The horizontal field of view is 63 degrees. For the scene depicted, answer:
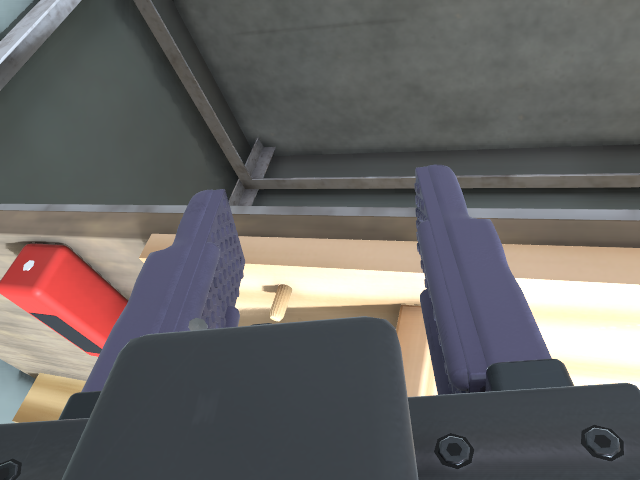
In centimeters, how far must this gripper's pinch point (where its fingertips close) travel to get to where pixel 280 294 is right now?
13.3

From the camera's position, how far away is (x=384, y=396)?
47 mm

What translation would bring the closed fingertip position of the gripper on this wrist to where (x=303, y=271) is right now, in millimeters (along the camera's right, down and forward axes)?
(-10, 23, 112)

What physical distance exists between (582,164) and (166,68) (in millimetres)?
890

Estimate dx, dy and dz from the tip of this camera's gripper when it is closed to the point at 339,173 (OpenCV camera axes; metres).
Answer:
(0.047, -0.158, 1.131)

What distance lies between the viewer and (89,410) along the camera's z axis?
0.09 meters

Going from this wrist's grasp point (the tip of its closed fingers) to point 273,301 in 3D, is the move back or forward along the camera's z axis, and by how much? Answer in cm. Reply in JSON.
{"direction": "forward", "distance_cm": 12.6}

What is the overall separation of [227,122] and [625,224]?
115.2 centimetres

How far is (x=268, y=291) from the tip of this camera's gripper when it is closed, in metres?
0.15

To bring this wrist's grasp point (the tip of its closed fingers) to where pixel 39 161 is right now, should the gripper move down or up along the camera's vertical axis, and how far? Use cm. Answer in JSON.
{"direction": "up", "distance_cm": 11.5}

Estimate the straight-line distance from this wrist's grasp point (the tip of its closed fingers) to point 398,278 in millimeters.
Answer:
103

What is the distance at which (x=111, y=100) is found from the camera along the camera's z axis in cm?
93.9

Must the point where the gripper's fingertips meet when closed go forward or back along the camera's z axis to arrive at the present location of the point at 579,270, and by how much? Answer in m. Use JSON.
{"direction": "forward", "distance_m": 0.061}

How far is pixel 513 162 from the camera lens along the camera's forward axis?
1148mm

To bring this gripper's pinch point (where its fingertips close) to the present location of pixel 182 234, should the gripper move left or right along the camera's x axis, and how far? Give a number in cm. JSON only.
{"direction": "left", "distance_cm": 3.7}

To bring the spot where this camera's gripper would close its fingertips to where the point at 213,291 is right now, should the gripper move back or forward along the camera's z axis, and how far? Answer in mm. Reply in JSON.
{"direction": "back", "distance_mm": 25}

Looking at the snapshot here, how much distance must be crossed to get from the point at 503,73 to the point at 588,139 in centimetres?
24.9

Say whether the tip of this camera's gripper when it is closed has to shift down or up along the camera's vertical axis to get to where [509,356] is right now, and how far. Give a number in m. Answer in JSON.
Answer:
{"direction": "down", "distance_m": 0.026}

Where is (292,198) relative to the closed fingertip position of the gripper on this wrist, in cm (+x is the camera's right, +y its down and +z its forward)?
(-6.9, -9.6, 112.6)

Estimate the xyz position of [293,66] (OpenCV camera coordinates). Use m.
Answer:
(-0.058, -0.382, 1.143)
